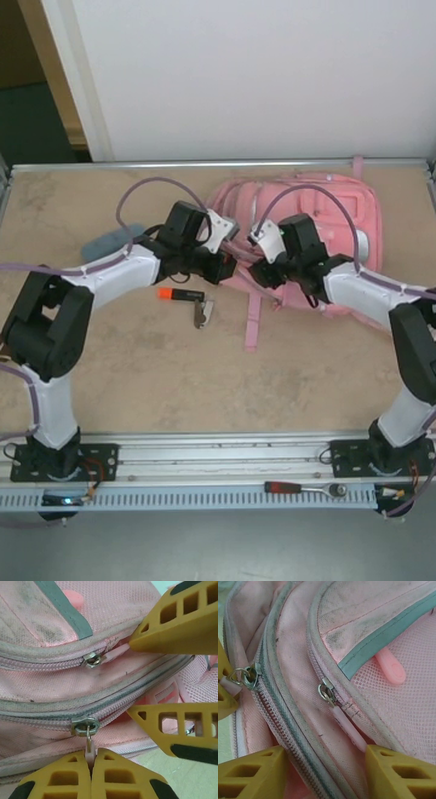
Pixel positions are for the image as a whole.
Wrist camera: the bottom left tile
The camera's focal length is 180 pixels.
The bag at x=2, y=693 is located 0.053 m from the end effector's fingertips.
